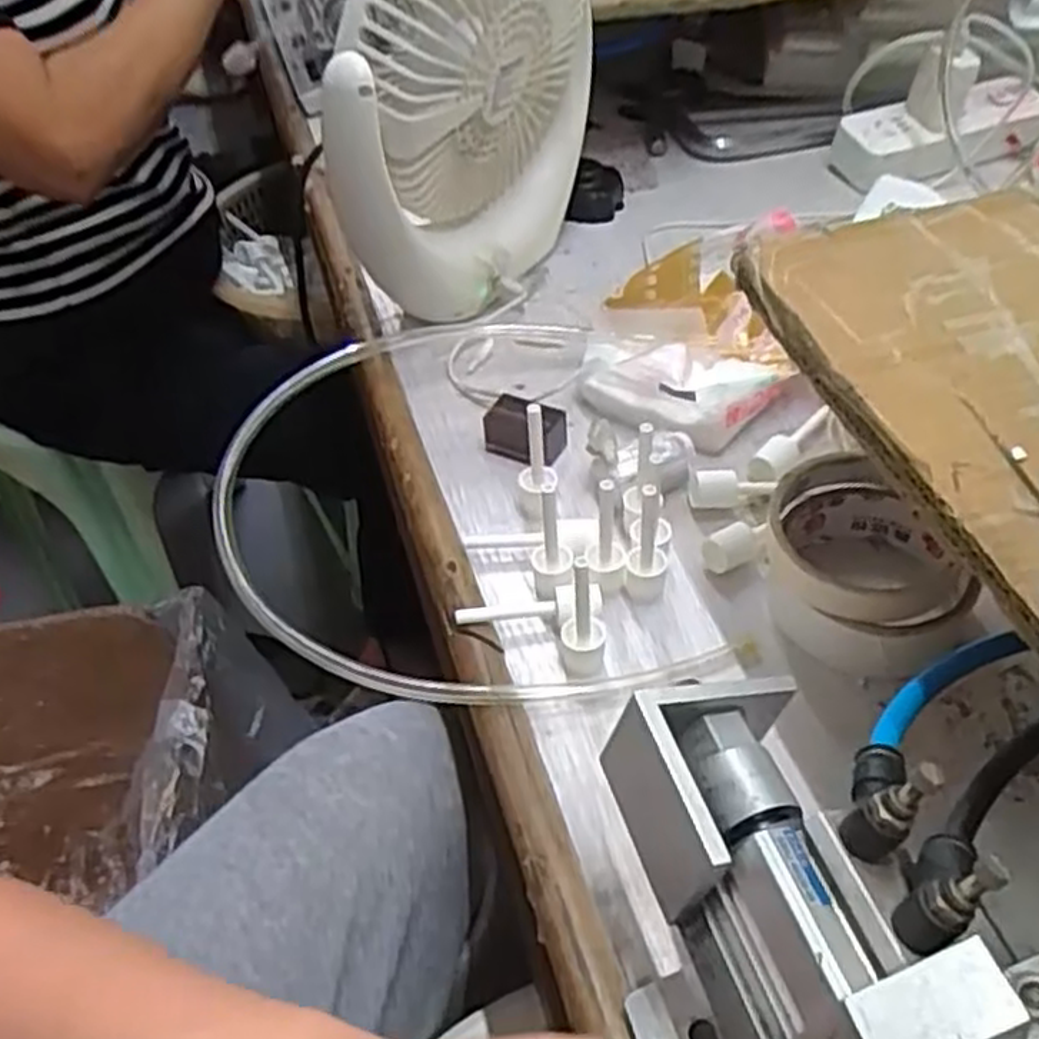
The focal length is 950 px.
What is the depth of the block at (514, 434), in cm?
49.8
